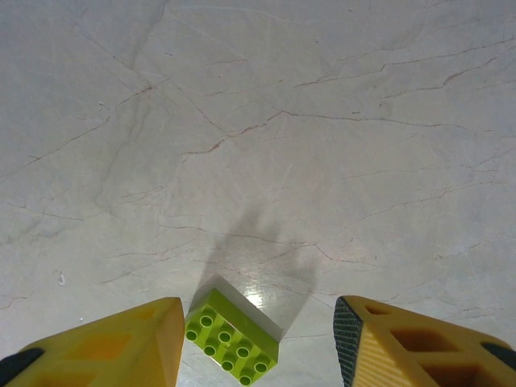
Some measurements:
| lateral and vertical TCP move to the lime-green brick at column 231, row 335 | 0.7 inches left, 4.0 inches down |
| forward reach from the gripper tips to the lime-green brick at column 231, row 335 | 3.0 inches |
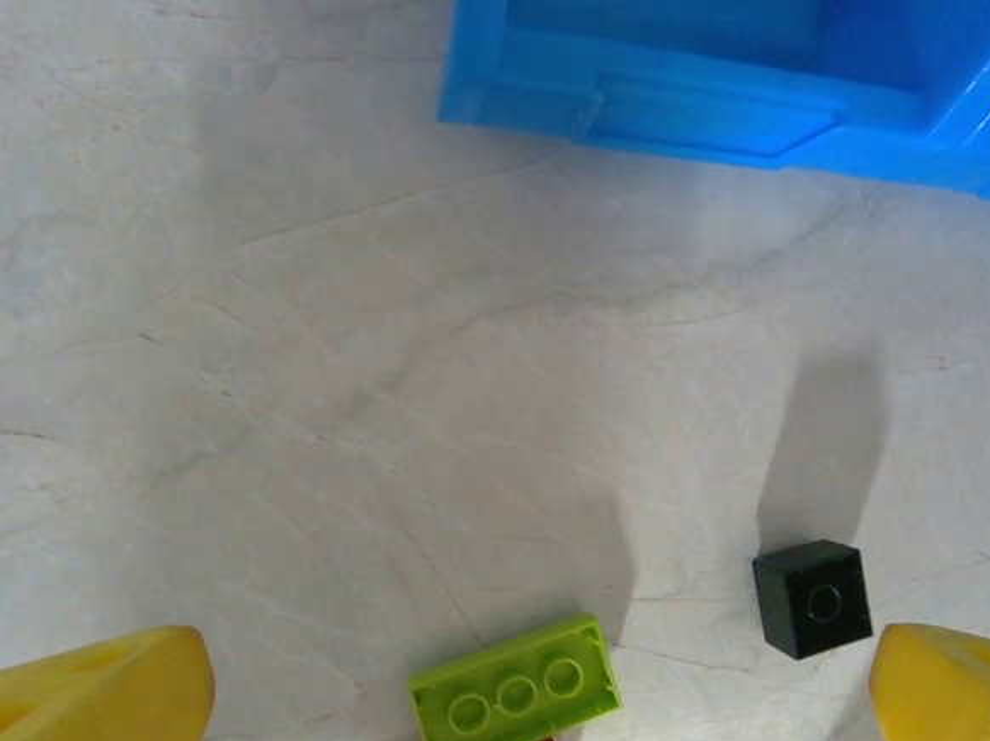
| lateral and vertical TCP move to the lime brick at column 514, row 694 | 0.3 inches left, 4.1 inches down |
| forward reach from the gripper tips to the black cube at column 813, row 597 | 4.2 inches |
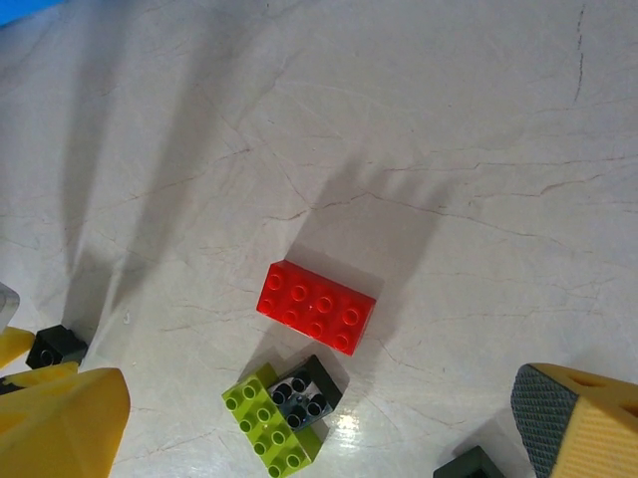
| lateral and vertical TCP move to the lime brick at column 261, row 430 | 1.4 inches left, 5.5 inches down |
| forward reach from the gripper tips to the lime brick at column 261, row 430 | 3.8 inches |
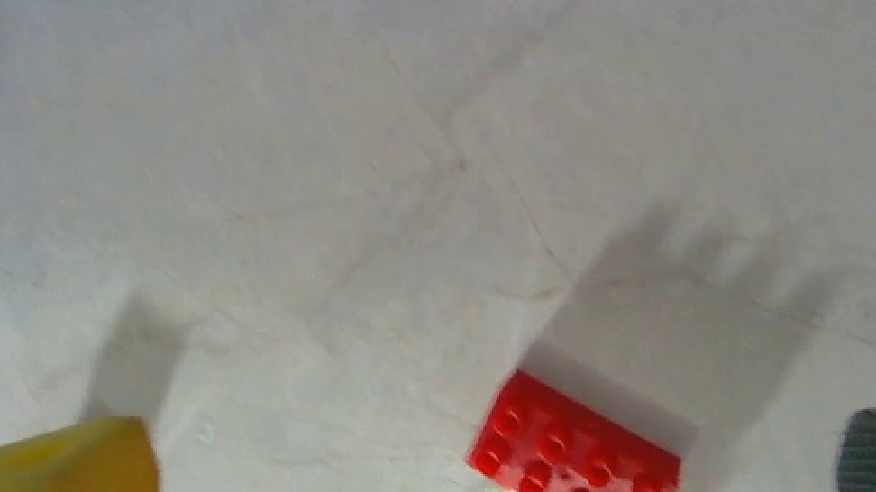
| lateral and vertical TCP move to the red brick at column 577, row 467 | 1.1 inches right, 4.2 inches down |
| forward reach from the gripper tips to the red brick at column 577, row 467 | 3.7 inches |
